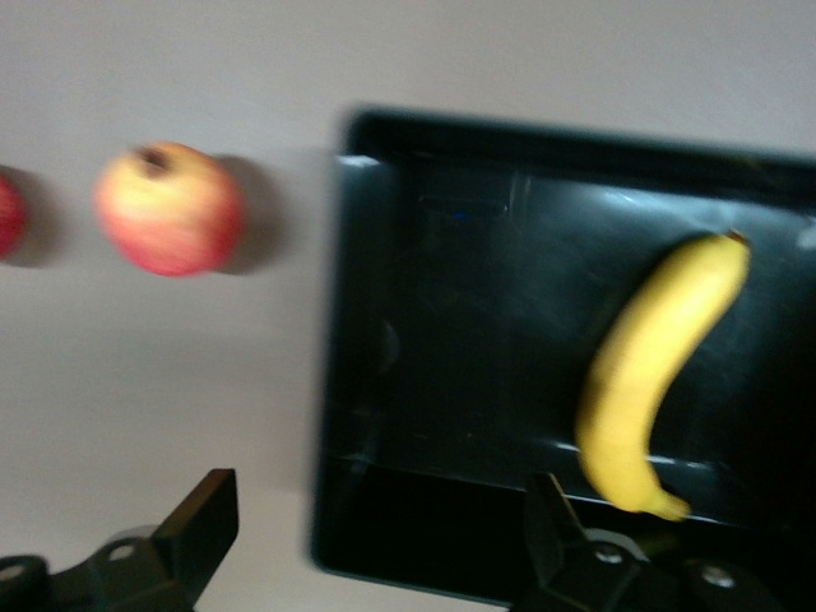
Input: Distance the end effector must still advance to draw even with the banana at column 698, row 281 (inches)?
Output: Close to 4.4 in.
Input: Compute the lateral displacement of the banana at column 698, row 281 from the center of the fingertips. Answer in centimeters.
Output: 16.7 cm to the right to line up with the banana at column 698, row 281.
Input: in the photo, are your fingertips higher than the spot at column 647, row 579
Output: Yes.
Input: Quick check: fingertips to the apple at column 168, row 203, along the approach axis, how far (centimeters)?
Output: Estimated 10.8 cm.
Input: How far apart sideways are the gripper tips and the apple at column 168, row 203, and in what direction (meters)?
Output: About 0.120 m to the left, I think.
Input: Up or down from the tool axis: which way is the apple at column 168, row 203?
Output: To aim directly at the apple at column 168, row 203, the end effector must shift, in its own frame, up.
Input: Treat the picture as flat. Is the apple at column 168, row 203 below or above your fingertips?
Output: The apple at column 168, row 203 appears above the fingertips in the picture.
